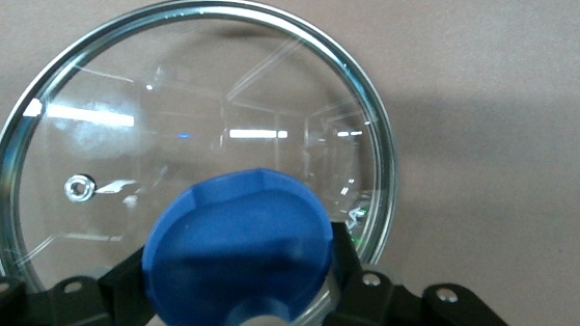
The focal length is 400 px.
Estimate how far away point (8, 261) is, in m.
0.174
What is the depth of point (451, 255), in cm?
21.5
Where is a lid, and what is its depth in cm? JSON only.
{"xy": [184, 92], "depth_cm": 20.2}
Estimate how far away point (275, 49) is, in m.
0.201
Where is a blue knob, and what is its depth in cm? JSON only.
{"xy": [237, 251], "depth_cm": 12.1}
